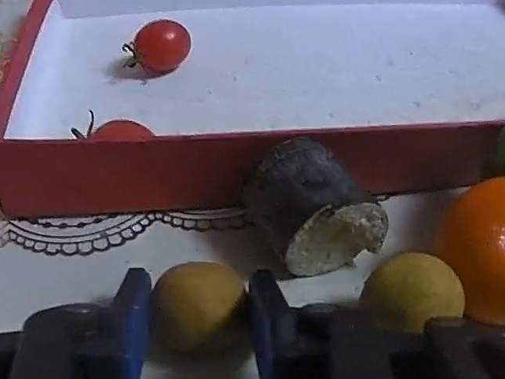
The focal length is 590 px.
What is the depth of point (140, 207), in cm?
19.9
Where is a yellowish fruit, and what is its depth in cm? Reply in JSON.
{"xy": [199, 300], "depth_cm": 14.1}
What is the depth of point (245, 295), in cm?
14.5
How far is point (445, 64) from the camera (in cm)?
29.7
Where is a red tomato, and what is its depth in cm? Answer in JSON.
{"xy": [160, 48], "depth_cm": 27.1}
